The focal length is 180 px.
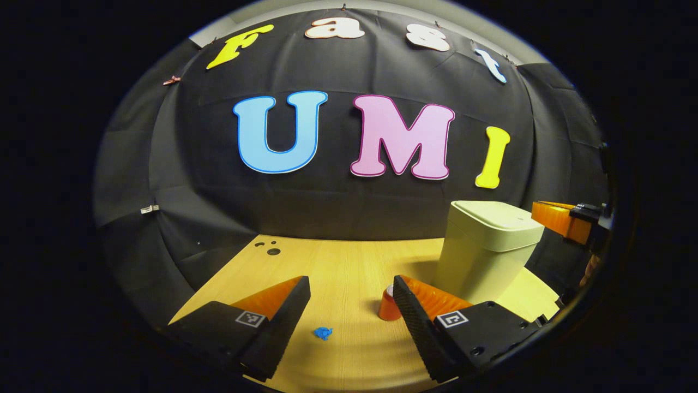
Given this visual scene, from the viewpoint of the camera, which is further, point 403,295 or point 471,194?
point 471,194

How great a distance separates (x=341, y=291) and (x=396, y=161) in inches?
18.67

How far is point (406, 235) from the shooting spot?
2.109ft

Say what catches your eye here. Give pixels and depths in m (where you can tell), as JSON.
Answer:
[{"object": "wooden counter", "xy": [338, 262], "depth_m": 0.552}, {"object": "pale garbage bin", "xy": [485, 256], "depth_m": 0.217}, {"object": "pop can", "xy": [388, 307], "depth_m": 0.293}, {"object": "small blue crumpled paper", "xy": [323, 332]}]

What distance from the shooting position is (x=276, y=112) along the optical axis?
48.7 cm

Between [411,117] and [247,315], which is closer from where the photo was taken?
[247,315]

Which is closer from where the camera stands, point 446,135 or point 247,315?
point 247,315

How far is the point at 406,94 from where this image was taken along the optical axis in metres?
0.471

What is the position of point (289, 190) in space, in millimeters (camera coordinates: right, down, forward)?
(-211, -39, 583)

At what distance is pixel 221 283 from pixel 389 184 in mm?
659

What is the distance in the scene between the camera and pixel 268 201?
594mm

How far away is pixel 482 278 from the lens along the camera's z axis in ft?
0.730

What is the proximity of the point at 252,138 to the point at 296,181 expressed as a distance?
0.242 metres

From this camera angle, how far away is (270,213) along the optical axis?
2.011ft

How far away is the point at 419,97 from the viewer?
0.471m

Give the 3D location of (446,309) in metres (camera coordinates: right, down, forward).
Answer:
(0.062, 0.079, 0.078)

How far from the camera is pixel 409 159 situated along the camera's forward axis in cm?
53.4

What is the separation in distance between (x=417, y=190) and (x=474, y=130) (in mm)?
345
